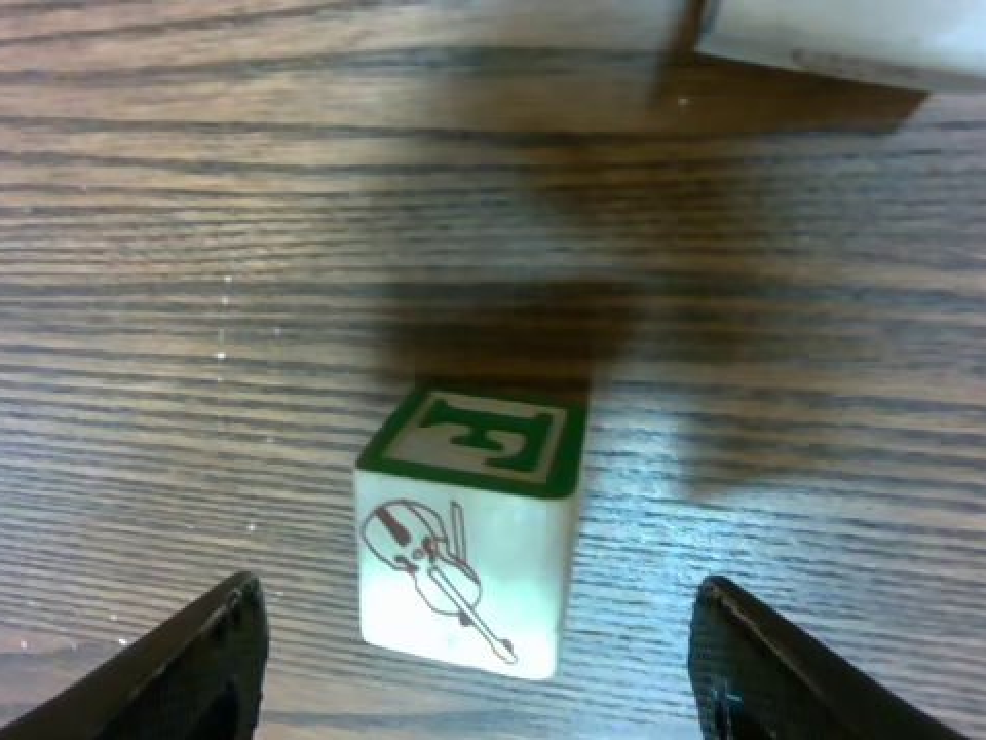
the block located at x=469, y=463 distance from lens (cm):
9.0
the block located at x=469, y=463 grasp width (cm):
2.9
